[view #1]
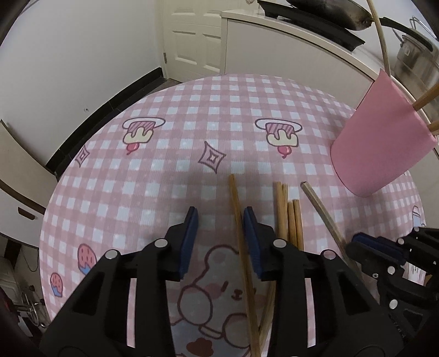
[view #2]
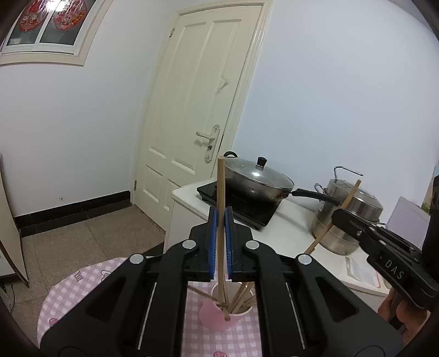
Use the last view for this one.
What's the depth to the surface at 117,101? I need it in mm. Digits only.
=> 1178
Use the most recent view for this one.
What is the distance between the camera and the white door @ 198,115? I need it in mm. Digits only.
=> 1112
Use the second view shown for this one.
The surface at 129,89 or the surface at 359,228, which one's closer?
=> surface at 359,228
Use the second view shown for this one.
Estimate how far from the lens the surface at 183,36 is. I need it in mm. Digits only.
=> 1102
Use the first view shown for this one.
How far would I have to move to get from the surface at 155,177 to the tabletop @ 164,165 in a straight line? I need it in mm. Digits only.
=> 14
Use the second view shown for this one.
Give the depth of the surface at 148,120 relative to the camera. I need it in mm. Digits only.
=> 1386
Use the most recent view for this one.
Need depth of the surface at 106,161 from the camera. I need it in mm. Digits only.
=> 1312
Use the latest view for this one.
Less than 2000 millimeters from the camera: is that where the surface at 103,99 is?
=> yes
